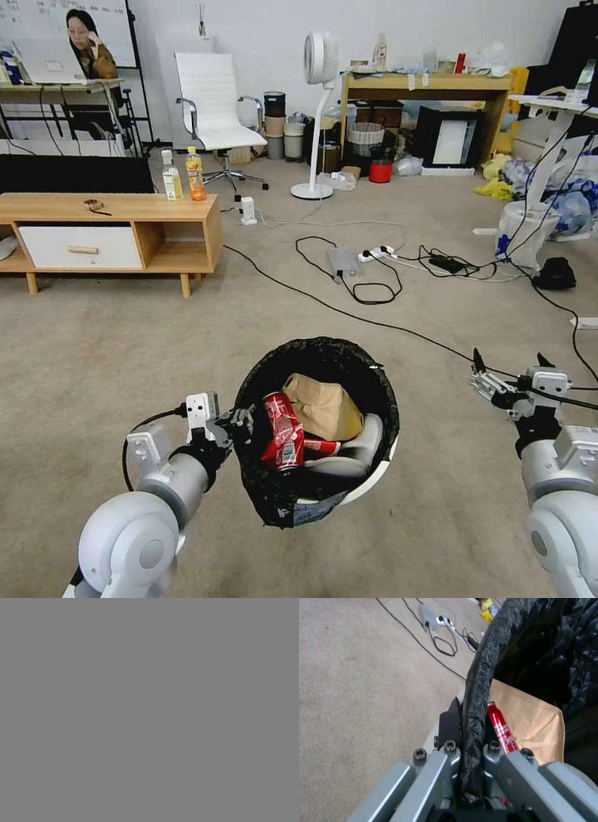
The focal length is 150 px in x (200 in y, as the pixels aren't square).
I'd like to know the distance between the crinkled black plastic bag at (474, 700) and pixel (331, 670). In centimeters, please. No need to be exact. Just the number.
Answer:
70
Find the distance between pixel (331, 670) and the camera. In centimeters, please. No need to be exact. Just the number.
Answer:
60
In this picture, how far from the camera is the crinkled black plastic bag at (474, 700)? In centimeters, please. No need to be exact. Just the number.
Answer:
10
